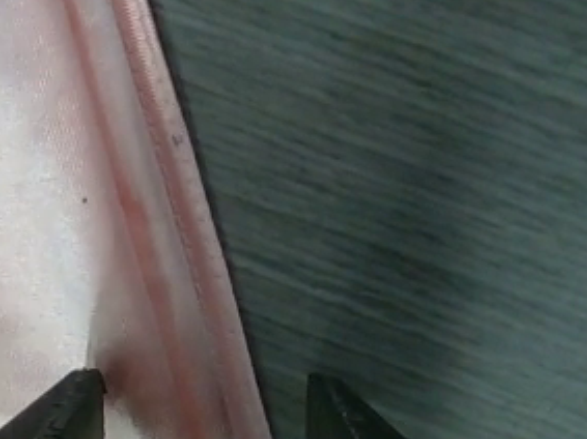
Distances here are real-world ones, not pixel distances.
Give me the direct distance from the point at (146,129) to the point at (326,249). Tell me briefly.
Roughly 3.8 cm.

Find the distance between the point at (326,249) and the camera. Tell me briefly.
Roughly 14.4 cm.

How far is the point at (308,34) from me, looking through this camera? Tell me briefly.
About 13.7 cm.

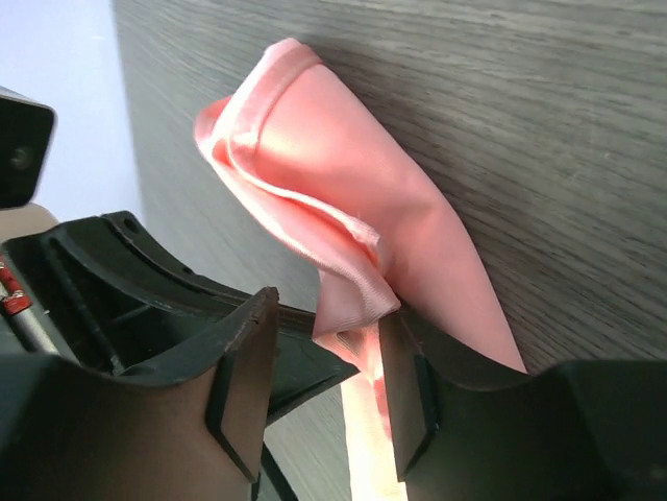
Give me the direct distance from the point at (362,152) to the point at (501,346). Tell me briefly.
Roughly 6.9 cm.

Find the distance between the point at (303,470) and the camera. Tell me briefly.
Roughly 28.3 cm.

How far is the point at (98,125) from me, looking through this camera? Tell me briefly.
About 50.5 cm.

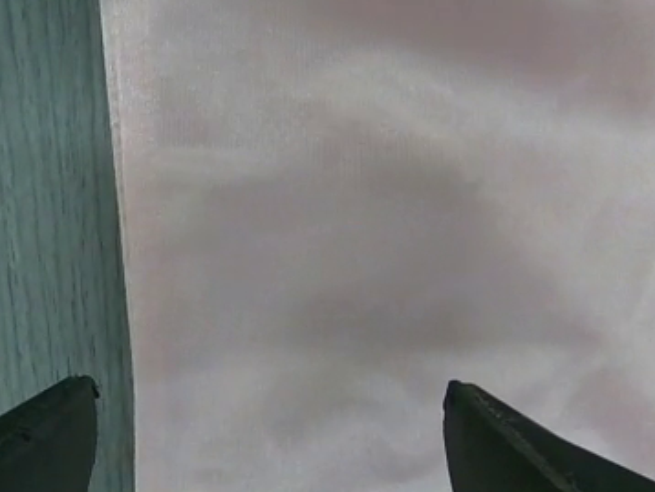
Give me the direct distance from the point at (386,15) to the point at (37,353). Tell me briefly.
Roughly 12.3 cm.

Find the distance between the point at (610,240) and the camera. Tell me briefly.
Roughly 20.3 cm.

How far is the point at (410,379) from me, looking through this camera? Tell me briefly.
About 20.1 cm.

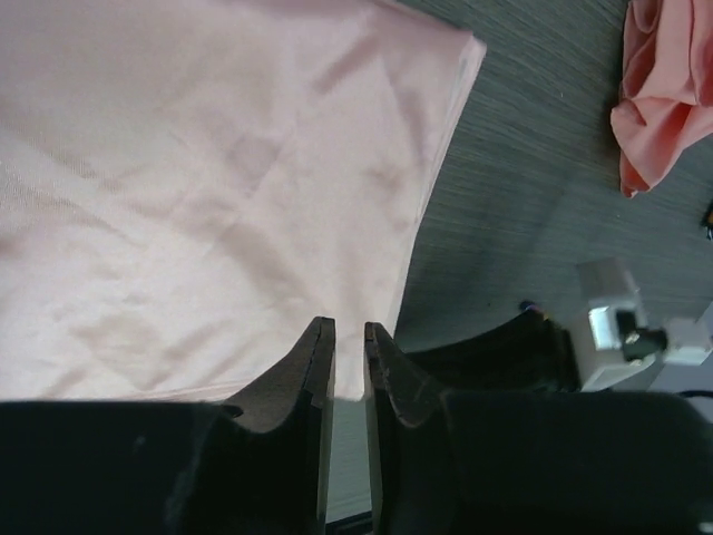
Give me the direct distance from the point at (596,94) to the point at (627,135). Tell me briefly.
Roughly 4.0 cm.

Find the distance between the point at (621,93) and the camera. Tell me briefly.
Roughly 33.0 cm.

How far is the point at (596,94) from me, looking through this camera? Tell me briefly.
About 32.6 cm.

